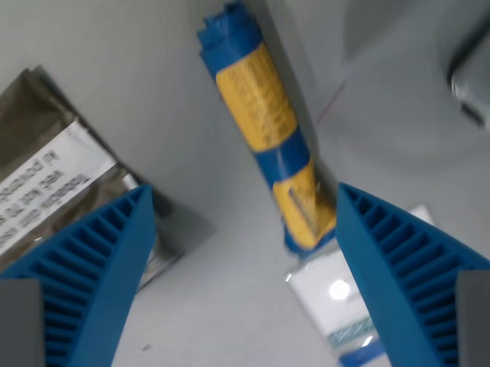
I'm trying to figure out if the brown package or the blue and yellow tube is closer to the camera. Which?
The blue and yellow tube is the nearer one.
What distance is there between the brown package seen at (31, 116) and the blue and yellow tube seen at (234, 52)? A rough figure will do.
I'd say 13 cm.
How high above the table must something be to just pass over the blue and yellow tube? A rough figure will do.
It reaches 3 cm.
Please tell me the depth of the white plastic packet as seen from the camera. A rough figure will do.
The white plastic packet sits about 33 cm away.
